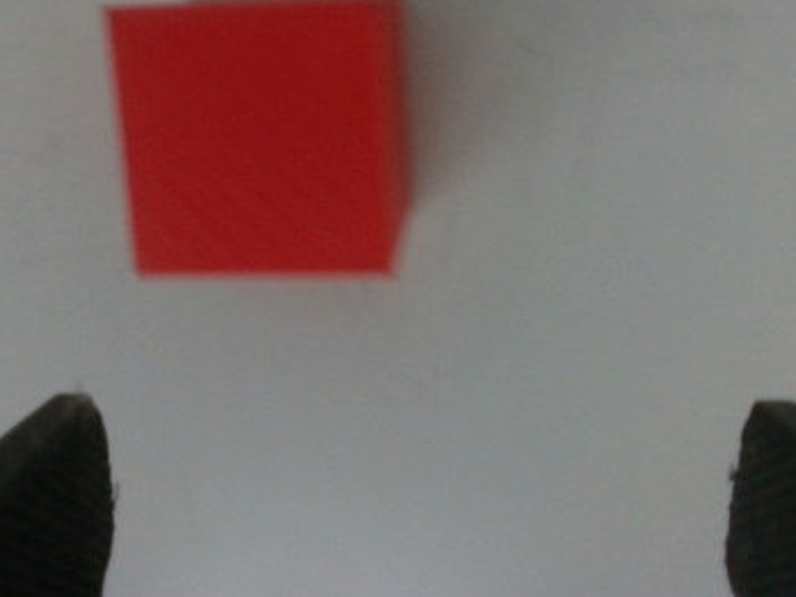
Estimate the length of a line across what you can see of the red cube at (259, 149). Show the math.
Real size ≈ 4.8 cm
Edges: (254, 0), (264, 274)
Size in the image = sqrt((264 - 254)^2 + (274 - 0)^2) = 274 px
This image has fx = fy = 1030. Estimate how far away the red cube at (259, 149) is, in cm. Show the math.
Depth = focal length * real size / size in the image = 1030 * 4.8 / 274 = 18.0 cm
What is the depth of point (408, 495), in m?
0.250
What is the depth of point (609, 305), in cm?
23.5
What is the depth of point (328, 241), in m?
0.182
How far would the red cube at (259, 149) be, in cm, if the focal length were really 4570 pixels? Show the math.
Depth = focal length * real size / size in the image = 4570 * 4.8 / 274 = 80.1 cm
